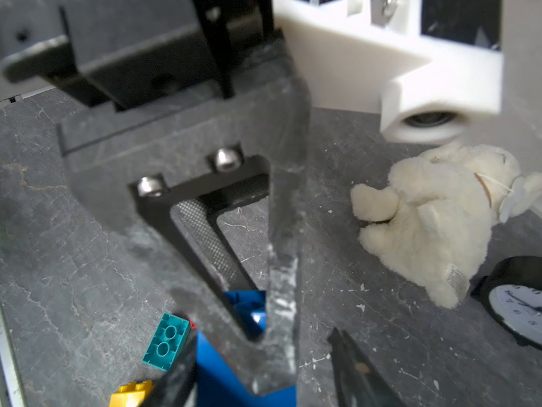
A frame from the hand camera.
If the image centre were the origin and the x-axis pointed left, would the small blue studded plastic brick at <174, 328>'s x value be positive or negative?
[A] positive
[B] negative
A

If the gripper shifted slightly left, as seen from its camera, would its distance to the lego at <132, 393> become larger or smaller?
[A] smaller
[B] larger
A

If the image gets a direction arrow showing which way the gripper must move to reach the small blue studded plastic brick at <174, 328>, does it point right or left?
[A] right
[B] left
B

In a Cartesian frame with y pointing up over the image, would subtracting the y of the small blue studded plastic brick at <174, 328> from the y of the lego at <132, 393> give a negative or positive number?
[A] positive
[B] negative
B

